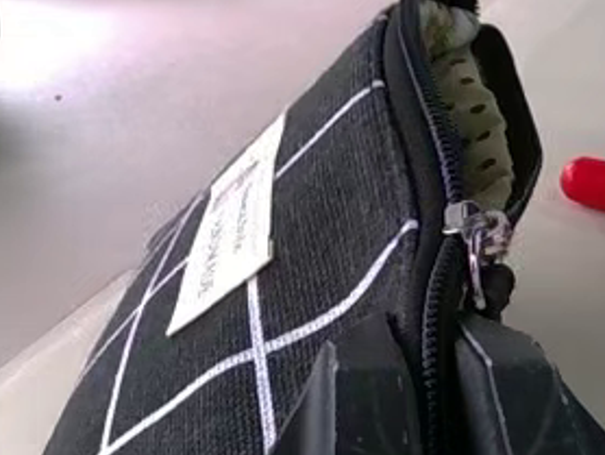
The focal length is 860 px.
Estimate how far the point at [136, 33] lies from the point at [360, 310] in the physical scene. [centimetres] Roughly is fine. Reply in plain English. -> The distance is about 43 cm.
Estimate how far the point at [462, 120] lies from the point at [168, 240] in the physical scene. [centimetres] Roughly is fine. Reply in plain English. -> The distance is about 9 cm.
Estimate how far the point at [170, 1] lies from the point at [266, 373] in the physical scene. [centimetres] Roughly is fine. Reply in plain English. -> The distance is about 48 cm.
Give me the range from the camera to the point at [136, 33]. [centimetres] Roughly is fine. Reply in plain English. -> The point at [136, 33] sits about 51 cm away.
